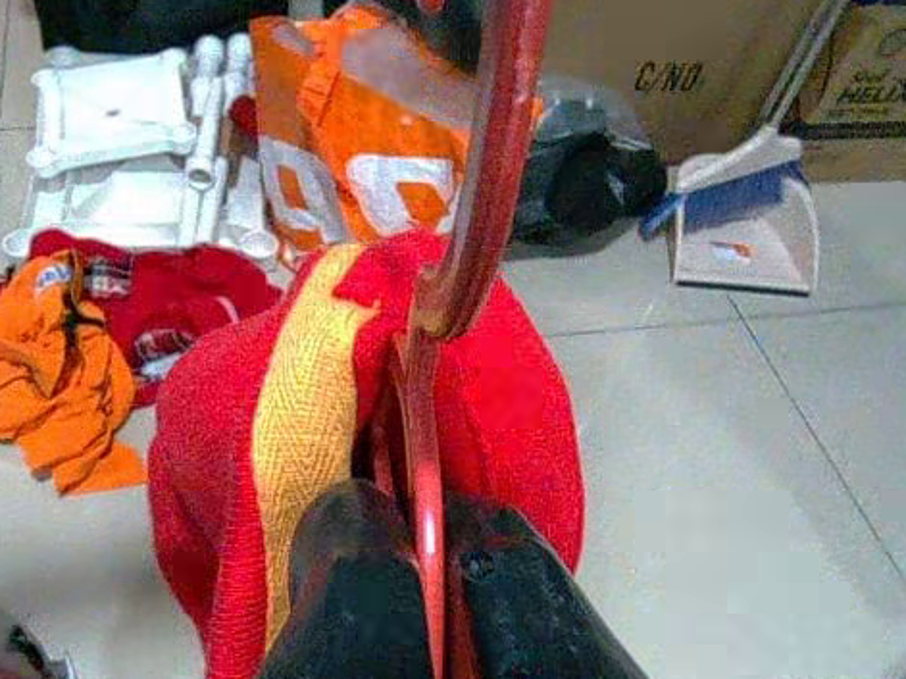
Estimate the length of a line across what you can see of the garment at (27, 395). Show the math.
Actual size ≈ 25.5 cm
Edge pixels: (14, 277), (36, 474)
Size in the image = √((36 − 14)² + (474 − 277)²) = 198 px
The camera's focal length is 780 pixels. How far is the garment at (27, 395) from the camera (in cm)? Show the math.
Depth = focal length × actual size / size in the image = 780 × 25.5 / 198 = 100.5 cm
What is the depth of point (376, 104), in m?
0.92
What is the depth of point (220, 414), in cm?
12.6
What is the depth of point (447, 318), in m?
0.07
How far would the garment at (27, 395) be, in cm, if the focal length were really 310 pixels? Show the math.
Depth = focal length × actual size / size in the image = 310 × 25.5 / 198 = 39.9 cm
